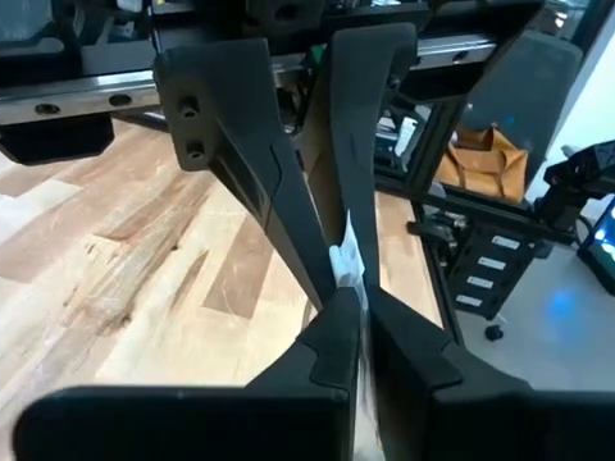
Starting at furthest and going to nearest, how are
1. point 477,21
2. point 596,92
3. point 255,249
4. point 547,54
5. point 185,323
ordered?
point 596,92 → point 547,54 → point 255,249 → point 185,323 → point 477,21

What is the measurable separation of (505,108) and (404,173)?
1142 millimetres

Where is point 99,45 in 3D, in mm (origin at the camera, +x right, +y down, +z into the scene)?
(-62, -55, 124)

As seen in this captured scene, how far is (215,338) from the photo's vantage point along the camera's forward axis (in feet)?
1.07

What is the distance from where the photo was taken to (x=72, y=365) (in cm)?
27.6

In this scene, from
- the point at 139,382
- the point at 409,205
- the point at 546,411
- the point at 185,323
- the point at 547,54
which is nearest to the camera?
the point at 546,411

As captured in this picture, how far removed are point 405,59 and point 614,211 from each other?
9.313ft

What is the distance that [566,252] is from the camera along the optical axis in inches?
99.69

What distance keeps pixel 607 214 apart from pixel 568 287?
23.48 inches

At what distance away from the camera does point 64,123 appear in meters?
0.14

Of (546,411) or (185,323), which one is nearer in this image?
(546,411)

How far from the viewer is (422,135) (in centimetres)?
62.1

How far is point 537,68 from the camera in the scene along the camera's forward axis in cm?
153.2

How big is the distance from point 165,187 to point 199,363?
0.27m

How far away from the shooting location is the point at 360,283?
0.362 ft

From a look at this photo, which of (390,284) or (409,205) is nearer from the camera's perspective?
(390,284)

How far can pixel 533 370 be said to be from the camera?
150.3cm

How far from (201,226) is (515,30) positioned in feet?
1.21

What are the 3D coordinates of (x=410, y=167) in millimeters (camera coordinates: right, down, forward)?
(163, -100, 653)

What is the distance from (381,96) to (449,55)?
0.156ft

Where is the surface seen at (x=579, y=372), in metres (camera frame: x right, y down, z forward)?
(1.049, 0.546, 1.564)

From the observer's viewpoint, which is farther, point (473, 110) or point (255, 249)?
point (473, 110)

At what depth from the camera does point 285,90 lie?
0.480ft
